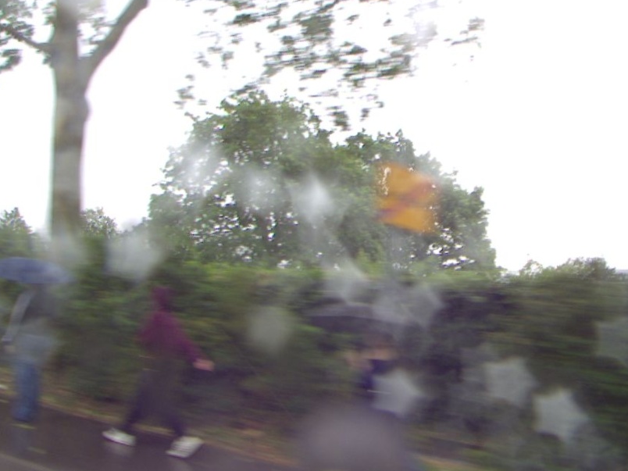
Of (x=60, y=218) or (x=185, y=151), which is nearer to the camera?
(x=60, y=218)

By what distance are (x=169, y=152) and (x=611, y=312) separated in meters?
44.5

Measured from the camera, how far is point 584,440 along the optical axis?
6575 millimetres

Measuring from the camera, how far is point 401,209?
7676 mm

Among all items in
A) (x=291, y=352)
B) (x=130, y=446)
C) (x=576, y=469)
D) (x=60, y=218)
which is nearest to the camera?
(x=576, y=469)

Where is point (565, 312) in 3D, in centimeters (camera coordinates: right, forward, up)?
(232, 697, -68)

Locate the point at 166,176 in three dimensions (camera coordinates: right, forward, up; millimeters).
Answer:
(-9283, 50613, 3537)

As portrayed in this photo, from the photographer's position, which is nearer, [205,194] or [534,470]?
[534,470]

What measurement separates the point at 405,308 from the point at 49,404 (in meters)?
6.44

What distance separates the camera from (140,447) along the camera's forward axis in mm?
7914

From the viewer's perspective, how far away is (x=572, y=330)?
6.98 m

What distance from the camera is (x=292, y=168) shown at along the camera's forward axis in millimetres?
46181

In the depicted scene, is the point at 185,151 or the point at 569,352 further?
the point at 185,151

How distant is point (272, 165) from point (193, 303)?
118 feet

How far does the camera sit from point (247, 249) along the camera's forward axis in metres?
44.8

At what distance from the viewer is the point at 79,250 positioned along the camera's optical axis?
11.0 metres

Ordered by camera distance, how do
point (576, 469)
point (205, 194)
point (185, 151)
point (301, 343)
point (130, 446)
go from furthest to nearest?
point (185, 151)
point (205, 194)
point (301, 343)
point (130, 446)
point (576, 469)

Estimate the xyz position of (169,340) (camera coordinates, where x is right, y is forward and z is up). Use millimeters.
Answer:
(-1430, 7700, -1007)

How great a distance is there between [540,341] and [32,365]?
17.9ft

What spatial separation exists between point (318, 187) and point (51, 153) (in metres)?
34.4

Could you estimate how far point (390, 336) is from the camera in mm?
6523

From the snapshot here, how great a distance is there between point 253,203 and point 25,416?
41.4 m

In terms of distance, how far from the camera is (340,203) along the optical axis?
4496 centimetres
